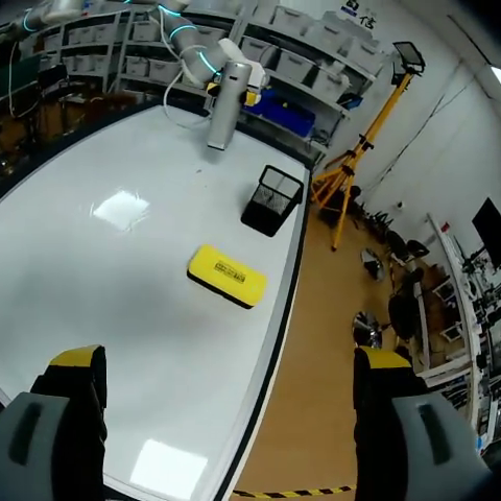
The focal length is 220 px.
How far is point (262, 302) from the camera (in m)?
0.330
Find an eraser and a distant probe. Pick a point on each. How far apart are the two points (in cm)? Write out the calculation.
Eraser: at (227, 276), depth ~ 30.7 cm
Distant probe: at (222, 104), depth ~ 33.8 cm
Gap across the image ~ 30.7 cm
Depth gap = 33.8 - 30.7 = 3.1 cm
Distance = sqrt(gap across the image**2 + depth gap**2) = sqrt(30.7**2 + 3.1**2) = 30.9 cm
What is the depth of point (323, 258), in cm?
164.1
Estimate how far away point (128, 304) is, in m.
0.262
